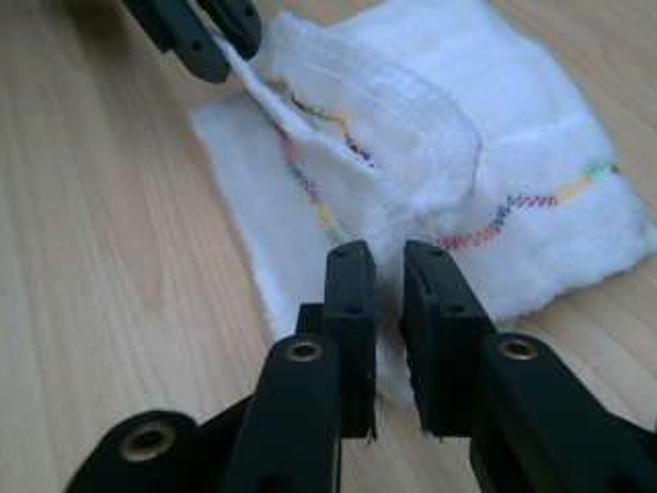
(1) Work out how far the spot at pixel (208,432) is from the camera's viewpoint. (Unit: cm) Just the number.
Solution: 6.1
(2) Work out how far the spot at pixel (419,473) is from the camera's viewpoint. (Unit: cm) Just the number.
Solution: 12.2
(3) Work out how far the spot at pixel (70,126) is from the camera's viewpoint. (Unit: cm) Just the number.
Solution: 20.0
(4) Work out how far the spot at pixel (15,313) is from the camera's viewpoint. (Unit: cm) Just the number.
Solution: 15.5
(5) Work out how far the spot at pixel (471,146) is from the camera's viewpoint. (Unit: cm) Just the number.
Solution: 9.7
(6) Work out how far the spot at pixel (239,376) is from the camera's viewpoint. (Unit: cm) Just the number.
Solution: 13.9
